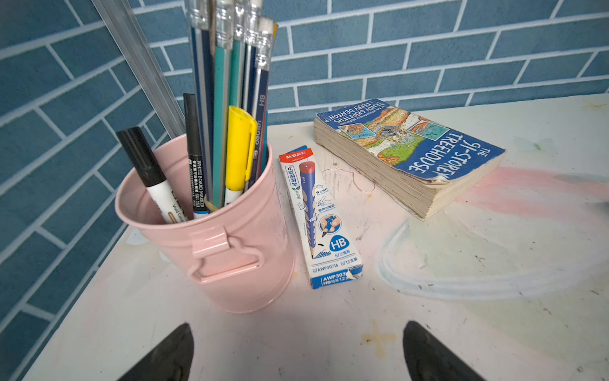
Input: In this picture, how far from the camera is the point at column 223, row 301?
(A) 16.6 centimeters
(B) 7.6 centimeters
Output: A
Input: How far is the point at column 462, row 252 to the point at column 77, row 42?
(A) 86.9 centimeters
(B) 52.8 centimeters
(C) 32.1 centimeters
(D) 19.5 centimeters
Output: B
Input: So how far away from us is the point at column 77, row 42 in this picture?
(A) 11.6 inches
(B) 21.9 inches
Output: A
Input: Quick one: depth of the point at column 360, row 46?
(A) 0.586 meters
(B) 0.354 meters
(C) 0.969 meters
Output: B
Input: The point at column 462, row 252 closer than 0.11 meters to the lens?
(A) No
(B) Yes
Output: A
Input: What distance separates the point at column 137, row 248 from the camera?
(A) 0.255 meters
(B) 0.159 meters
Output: A
